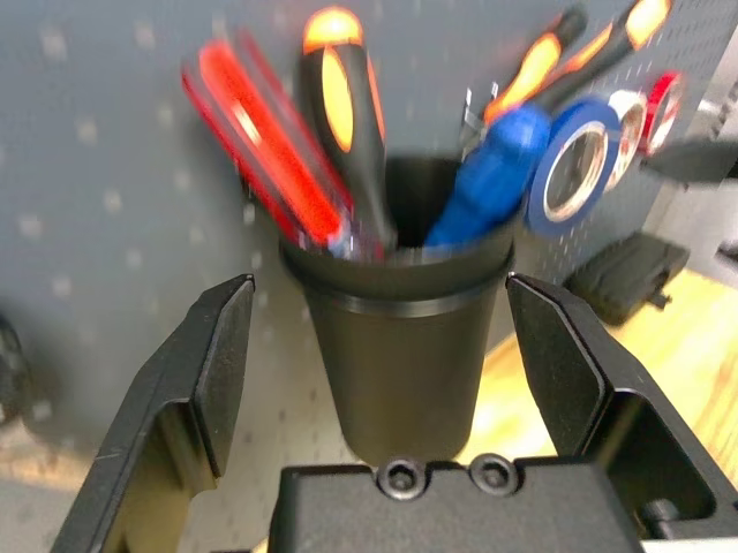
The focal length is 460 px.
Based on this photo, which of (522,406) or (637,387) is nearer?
(637,387)

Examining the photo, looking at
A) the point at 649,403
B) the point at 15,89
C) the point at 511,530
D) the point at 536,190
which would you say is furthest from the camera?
the point at 536,190

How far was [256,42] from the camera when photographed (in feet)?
0.592

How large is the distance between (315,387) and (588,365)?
256 mm

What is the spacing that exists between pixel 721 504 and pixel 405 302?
123 millimetres

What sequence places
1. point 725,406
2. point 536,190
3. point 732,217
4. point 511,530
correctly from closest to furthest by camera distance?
point 511,530, point 536,190, point 725,406, point 732,217

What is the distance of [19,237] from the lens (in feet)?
0.506

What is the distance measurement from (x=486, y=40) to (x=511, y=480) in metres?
0.265

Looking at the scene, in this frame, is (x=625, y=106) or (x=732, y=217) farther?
(x=732, y=217)

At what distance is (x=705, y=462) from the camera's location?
0.068 metres

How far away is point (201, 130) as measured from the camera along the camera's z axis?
18.3 centimetres

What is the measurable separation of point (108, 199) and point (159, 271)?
0.039 metres

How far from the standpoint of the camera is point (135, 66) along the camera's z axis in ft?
0.514

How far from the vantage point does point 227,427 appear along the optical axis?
0.099m

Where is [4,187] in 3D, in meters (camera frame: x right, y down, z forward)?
(-0.117, -0.029, 0.145)

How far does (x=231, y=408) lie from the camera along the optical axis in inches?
4.01

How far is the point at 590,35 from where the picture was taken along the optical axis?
323mm

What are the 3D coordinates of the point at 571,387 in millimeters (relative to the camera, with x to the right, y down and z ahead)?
(42, 23, 94)

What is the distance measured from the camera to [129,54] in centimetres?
15.4

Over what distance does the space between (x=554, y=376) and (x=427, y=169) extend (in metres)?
0.162

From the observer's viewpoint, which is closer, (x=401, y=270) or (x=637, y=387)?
(x=637, y=387)

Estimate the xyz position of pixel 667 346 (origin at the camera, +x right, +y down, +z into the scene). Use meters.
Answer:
(0.369, 0.084, 0.556)

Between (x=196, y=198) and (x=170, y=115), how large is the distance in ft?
0.115
